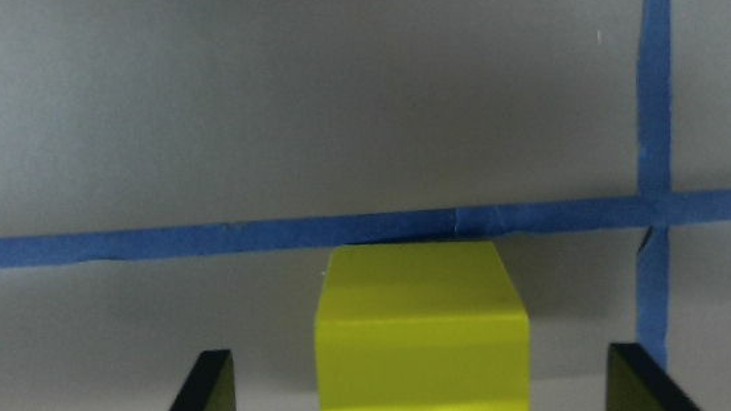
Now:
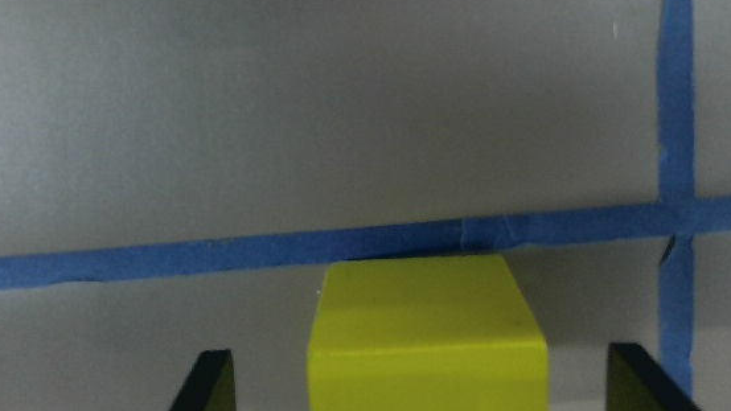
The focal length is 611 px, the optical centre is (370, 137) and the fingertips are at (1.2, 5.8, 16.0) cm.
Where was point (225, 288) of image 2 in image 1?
[238, 268]
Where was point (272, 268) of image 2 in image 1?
[282, 251]
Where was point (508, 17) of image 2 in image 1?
[502, 23]
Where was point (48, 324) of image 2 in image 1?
[73, 299]
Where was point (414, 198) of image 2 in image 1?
[412, 188]
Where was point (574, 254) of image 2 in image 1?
[558, 241]
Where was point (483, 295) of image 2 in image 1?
[473, 273]
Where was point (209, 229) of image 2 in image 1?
[224, 213]
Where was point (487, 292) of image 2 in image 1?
[477, 274]
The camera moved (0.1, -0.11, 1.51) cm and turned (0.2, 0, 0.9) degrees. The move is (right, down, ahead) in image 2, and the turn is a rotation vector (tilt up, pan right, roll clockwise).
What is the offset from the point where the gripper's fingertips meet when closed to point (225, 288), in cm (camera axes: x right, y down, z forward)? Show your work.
Same point in image 1: (238, 268)
Lens distortion: small
Without the rotation = (238, 268) rotated by (-0.2, 0, -0.9) degrees = (240, 272)
Disparity in y = 272 - 288 = -16 px
Pixels from centre = 272 - 137 = 135 px
Depth = (focal length × move down - pixels from centre × move ahead) / disparity = (611 × (-0.11) - 135 × 1.51) / (-16) = (-67.21 - 203.85) / (-16) = -271.06 / (-16) = 16.9 cm
Right of the camera = (x - centre x) × depth / focal length = (225 - 370) × 16.9 / 611 = -4.0 cm
Down from the camera = (y - centre y) × depth / focal length = (288 - 137) × 16.9 / 611 = 4.2 cm
From the fingertips = (right, down, depth) - fingertips = (-4.0, 4.2, 16.9) - (1.2, 5.8, 16.0) = (-5.2, -1.6, 0.9) cm
Between the fingers? no
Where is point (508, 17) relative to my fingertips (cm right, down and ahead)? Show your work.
Same point in image 1: (502, 23)
Lens distortion: small
Without the rotation = (502, 23) rotated by (-0.2, 0, -0.9) degrees = (500, 23)
Disparity in x = 500 - 508 = -8 px, too small to triangulate
Estimated depth ≈ 16.4 cm
Right of the camera = (x - centre x) × depth / focal length = (508 - 370) × 16.4 / 611 = 3.7 cm
Down from the camera = (y - centre y) × depth / focal length = (17 - 137) × 16.4 / 611 = -3.2 cm
From the fingertips = (right, down, depth) - fingertips = (3.7, -3.2, 16.4) - (1.2, 5.8, 16.0) = (2.5, -9.0, 0.4) cm
Between the fingers? no
